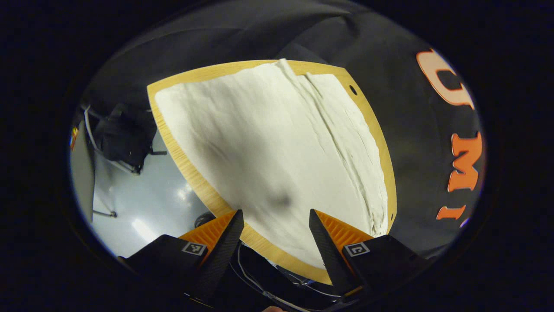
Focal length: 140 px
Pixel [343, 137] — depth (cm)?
About 29.0cm.

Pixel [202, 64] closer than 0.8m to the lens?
yes

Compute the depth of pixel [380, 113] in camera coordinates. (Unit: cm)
54.3cm or so.

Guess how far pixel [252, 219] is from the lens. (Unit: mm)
Estimated at 169mm.

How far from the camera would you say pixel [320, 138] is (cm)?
It's 24.8cm away.

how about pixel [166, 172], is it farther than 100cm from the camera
no

